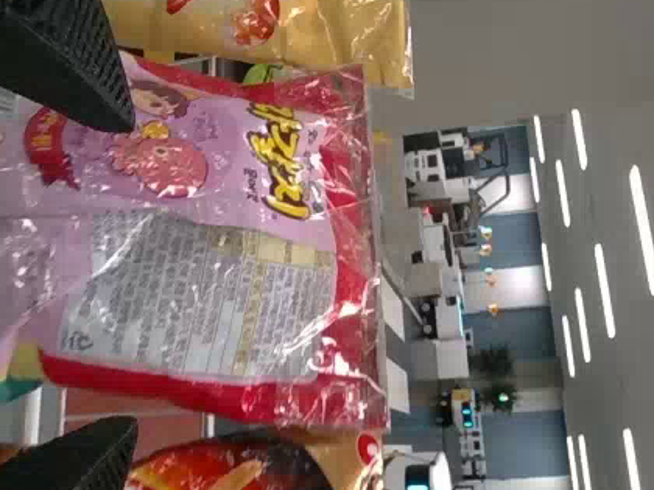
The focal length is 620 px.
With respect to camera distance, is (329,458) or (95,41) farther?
(329,458)

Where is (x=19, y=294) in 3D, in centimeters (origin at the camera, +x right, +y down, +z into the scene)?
(-10.2, 1.7, 21.1)

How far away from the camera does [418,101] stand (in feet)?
7.131

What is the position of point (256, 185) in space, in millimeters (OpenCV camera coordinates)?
(-27, -23, 247)

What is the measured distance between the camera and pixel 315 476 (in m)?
0.241

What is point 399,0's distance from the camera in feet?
1.063

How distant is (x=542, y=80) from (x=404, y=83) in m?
1.893

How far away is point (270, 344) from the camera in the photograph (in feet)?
0.803

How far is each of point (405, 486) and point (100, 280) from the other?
12.924 ft

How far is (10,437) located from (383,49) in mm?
242

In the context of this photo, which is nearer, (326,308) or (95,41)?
(95,41)

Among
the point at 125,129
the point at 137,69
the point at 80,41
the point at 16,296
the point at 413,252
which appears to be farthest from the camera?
the point at 413,252

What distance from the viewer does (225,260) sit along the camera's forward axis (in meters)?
0.238

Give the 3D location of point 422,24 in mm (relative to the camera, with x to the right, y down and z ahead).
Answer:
(293, -673, 1875)

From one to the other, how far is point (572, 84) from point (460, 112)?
392 millimetres

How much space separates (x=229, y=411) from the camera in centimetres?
24.2

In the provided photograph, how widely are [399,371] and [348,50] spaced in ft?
20.479

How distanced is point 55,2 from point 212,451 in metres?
0.171

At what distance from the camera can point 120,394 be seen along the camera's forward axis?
23.0 centimetres

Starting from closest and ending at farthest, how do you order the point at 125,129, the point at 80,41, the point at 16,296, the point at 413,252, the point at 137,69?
the point at 80,41 < the point at 125,129 < the point at 16,296 < the point at 137,69 < the point at 413,252

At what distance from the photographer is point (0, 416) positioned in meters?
0.231

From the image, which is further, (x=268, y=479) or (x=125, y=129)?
(x=268, y=479)

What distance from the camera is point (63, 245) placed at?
217 millimetres
